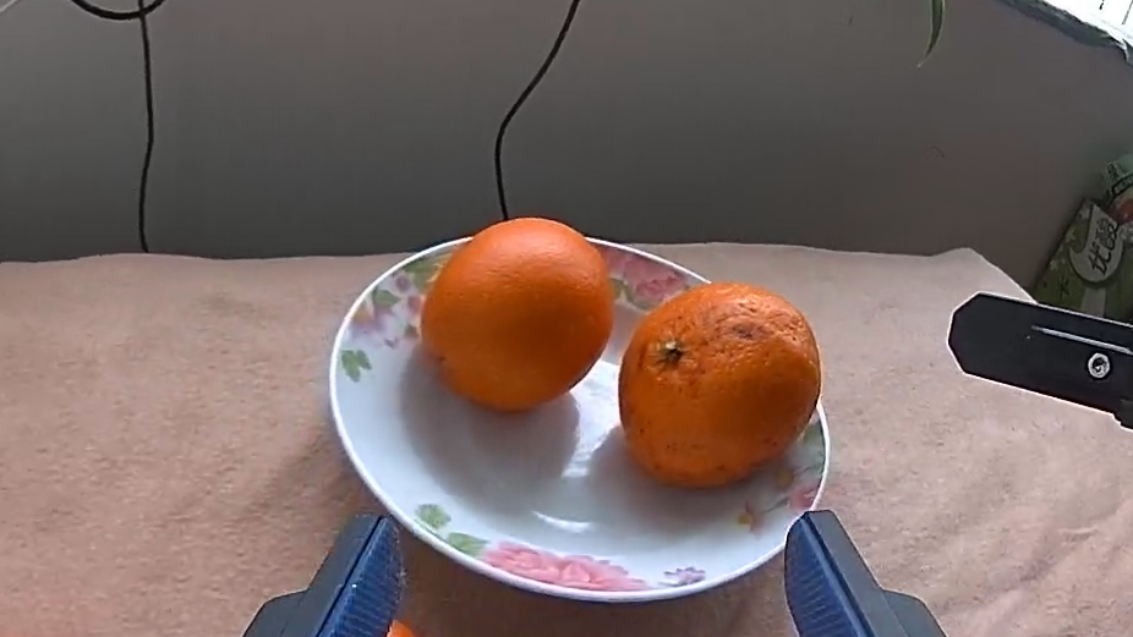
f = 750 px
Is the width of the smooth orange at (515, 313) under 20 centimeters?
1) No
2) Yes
2
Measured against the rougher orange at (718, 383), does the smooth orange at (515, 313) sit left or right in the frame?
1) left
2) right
1
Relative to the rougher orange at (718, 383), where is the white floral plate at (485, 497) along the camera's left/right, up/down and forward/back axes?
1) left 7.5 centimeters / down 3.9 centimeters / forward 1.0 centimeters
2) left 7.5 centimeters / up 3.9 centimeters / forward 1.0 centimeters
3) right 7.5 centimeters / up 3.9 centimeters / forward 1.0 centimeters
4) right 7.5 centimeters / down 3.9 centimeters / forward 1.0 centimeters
1
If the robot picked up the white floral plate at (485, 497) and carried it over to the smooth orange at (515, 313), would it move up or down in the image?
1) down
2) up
2
